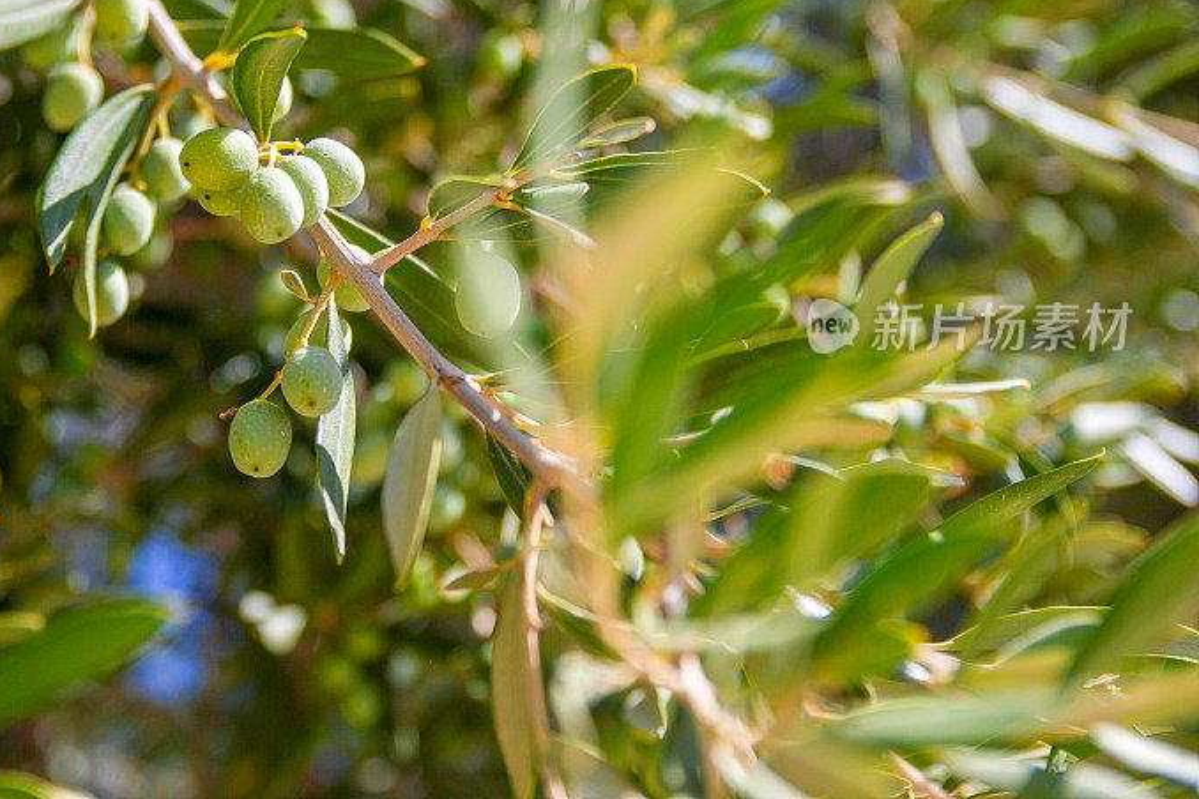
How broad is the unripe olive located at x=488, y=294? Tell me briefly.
For the unripe olive located at x=488, y=294, the width is 14mm.
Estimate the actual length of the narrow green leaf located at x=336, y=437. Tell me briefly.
The estimate for the length of the narrow green leaf located at x=336, y=437 is 54mm.
